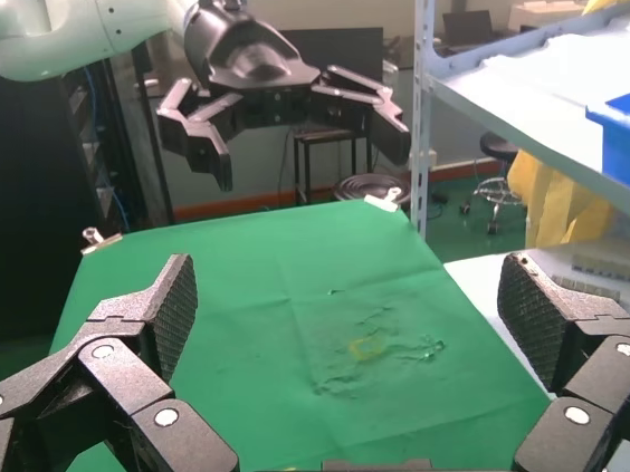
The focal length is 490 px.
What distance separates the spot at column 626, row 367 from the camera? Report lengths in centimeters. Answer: The camera is 9.2 cm from the spot at column 626, row 367.
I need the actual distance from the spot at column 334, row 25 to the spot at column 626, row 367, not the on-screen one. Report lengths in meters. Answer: Estimated: 2.581 m.
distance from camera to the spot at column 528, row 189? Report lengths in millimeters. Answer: I'd say 1064 mm.
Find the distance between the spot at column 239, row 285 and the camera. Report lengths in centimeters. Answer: It's roughly 78.0 cm from the lens.
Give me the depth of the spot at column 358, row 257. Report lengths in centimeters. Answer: 82.4 cm, roughly.
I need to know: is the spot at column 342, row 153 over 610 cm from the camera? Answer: no
